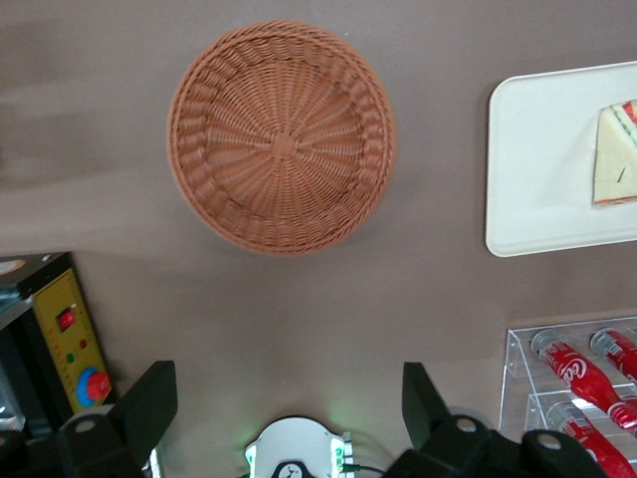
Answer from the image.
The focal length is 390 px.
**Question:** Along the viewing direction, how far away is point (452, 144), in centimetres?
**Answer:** Close to 55.6cm.

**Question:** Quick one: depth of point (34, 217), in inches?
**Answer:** Roughly 22.5in.

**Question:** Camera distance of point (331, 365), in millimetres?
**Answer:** It's about 683mm away.

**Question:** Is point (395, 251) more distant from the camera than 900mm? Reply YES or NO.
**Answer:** NO.

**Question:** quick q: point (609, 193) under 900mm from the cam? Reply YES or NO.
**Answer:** YES.

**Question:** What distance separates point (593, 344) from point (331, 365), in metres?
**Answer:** approx 0.459m

